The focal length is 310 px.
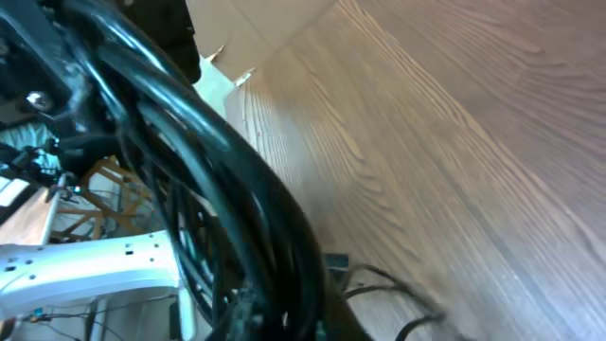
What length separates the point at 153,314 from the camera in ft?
6.162

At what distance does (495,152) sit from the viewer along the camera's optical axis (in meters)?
0.395

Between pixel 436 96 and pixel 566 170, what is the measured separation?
20.1 cm

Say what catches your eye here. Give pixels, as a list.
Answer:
- cables (237, 189)

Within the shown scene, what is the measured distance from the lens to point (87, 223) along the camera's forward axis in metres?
2.247

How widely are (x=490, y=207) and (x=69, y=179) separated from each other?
5.981ft

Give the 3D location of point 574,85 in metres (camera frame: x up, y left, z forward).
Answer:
(0.103, -0.338, 0.376)

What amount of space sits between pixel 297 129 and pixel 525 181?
1.320 feet

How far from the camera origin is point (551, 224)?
329mm

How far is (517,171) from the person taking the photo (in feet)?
1.214

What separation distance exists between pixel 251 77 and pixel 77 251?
0.631m

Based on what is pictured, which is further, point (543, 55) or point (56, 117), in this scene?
point (543, 55)

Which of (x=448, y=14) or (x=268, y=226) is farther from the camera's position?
(x=448, y=14)

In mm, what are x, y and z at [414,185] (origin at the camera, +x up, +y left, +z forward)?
(-23, -163, 439)

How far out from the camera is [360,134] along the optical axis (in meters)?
0.536

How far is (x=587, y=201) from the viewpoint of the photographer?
32.0 centimetres

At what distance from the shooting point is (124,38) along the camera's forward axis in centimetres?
7.3

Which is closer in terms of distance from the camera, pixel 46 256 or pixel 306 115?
pixel 46 256
